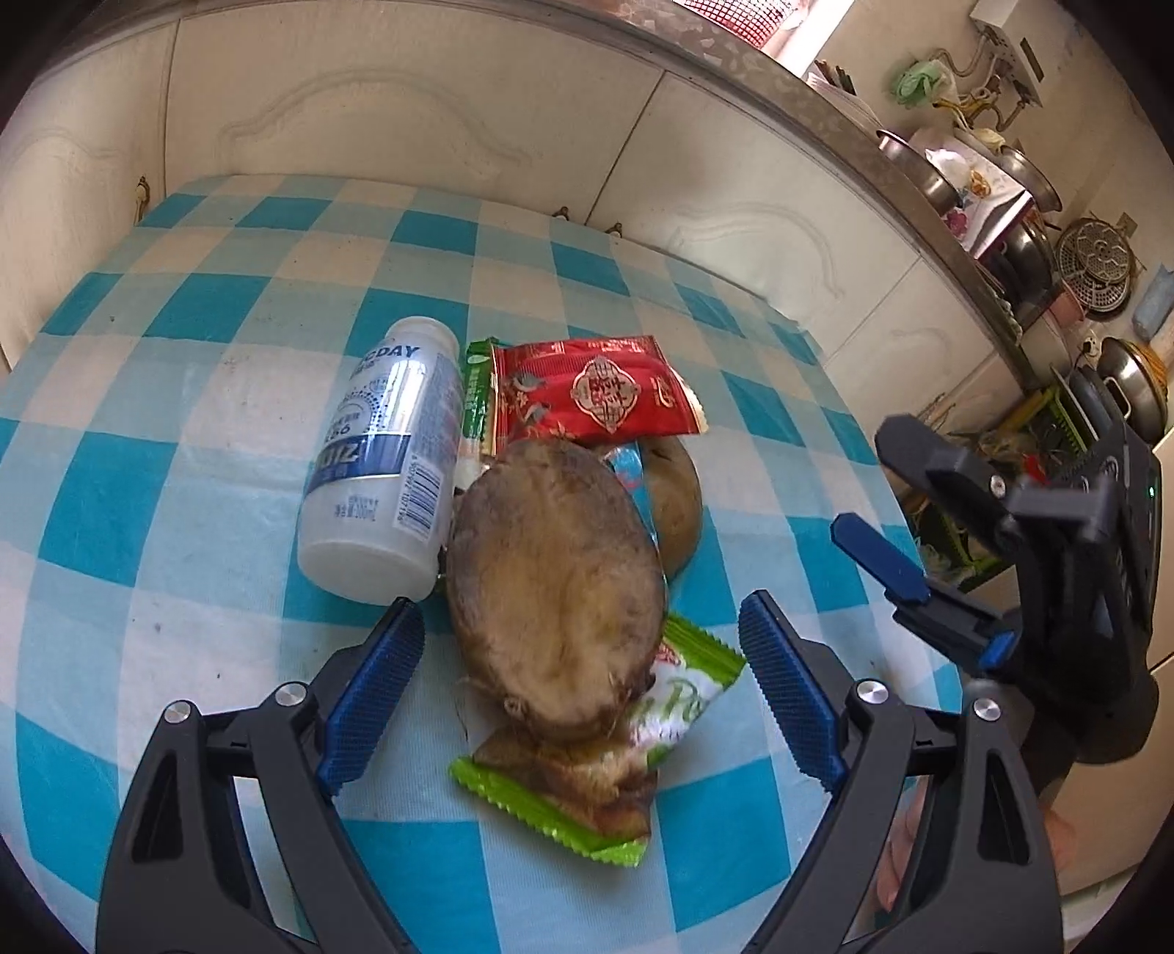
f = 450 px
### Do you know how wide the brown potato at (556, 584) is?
Approx. 57 mm.

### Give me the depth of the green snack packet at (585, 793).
Approx. 92 mm.

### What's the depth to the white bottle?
Approx. 96 mm.

